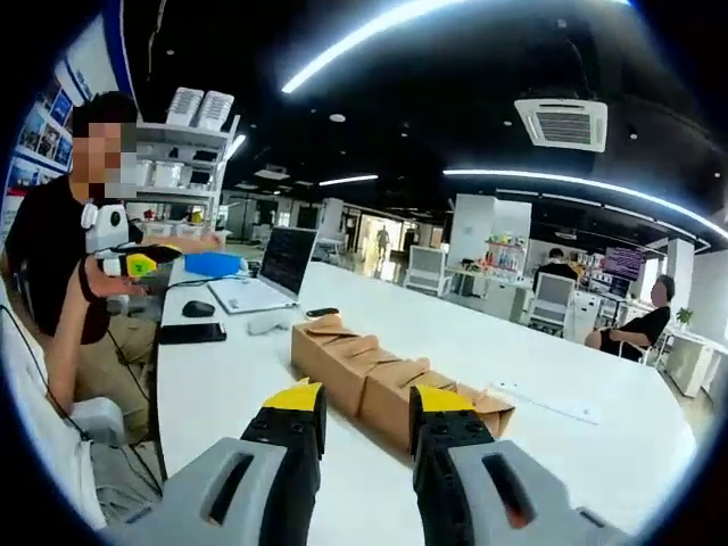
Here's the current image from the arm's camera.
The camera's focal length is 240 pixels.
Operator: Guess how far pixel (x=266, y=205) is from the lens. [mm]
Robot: Approx. 5260 mm.
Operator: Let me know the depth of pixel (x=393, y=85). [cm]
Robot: Approx. 198.9 cm.
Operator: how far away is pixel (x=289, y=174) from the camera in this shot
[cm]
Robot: Approx. 510.3 cm.
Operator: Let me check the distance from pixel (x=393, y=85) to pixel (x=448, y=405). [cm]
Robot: Approx. 283.8 cm.
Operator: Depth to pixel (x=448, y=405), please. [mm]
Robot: Approx. 88 mm.
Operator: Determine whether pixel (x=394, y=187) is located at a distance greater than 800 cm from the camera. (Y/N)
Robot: N.
